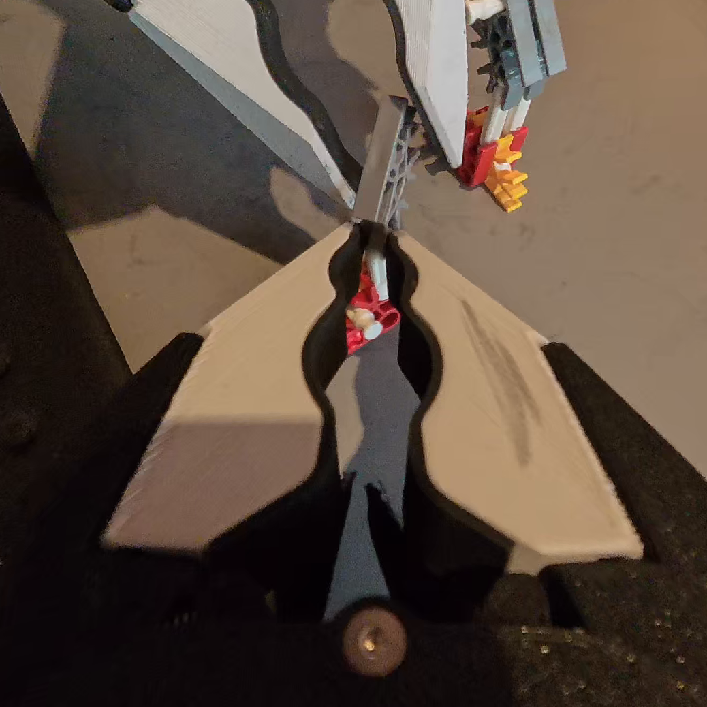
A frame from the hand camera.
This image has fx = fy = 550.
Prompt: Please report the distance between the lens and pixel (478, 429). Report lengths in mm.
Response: about 79 mm

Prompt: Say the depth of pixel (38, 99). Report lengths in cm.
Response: about 21.5 cm

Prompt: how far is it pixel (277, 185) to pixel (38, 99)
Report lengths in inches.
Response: about 4.2 in

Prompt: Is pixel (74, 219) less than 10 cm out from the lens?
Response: no

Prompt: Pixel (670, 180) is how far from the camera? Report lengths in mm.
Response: about 193 mm

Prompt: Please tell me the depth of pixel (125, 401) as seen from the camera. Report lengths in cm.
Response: about 8.5 cm

